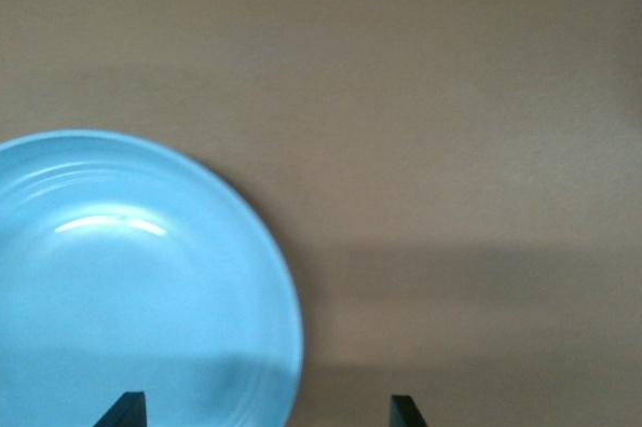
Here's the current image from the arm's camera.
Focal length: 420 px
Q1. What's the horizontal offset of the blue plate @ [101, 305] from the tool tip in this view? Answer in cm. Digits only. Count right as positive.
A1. -9.2

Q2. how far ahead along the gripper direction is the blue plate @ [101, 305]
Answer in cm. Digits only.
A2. 5.7

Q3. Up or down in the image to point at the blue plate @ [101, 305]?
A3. up

